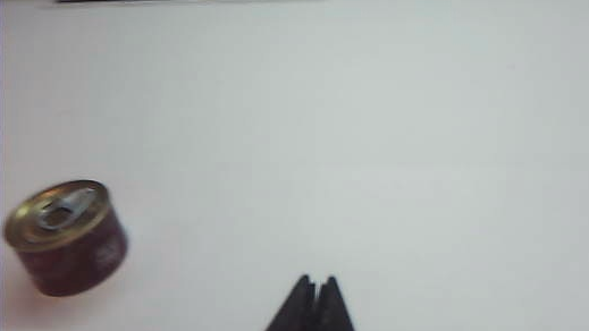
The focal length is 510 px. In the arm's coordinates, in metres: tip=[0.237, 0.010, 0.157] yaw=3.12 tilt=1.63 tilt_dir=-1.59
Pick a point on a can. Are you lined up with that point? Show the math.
Can: pixel (64, 231)
Spot straight below the gripper: below the picture
Gap right in the picture ~ -0.162 m
Gap up in the picture ~ 0.139 m
Picture right, in the arm's axes = (cos(yaw), sin(yaw)) = (cos(3.12), sin(3.12)) = (-1.000, 0.022)
Picture up, in the arm's axes = (-sin(yaw), cos(yaw)) = (-0.022, -1.000)
Move = gap right * picture right + gap up * picture up = -0.162 * (-1.000, 0.022) + 0.139 * (-0.022, -1.000) = (0.159, -0.143) m
Target = tip + move = (0.237, 0.010) + (0.159, -0.143) = (0.396, -0.133) m
Distance to move = sqrt(0.159**2 + (-0.143)**2) = 0.214 m
Lined up (within 0.02 m)? 0.214 >= 0.02, so no
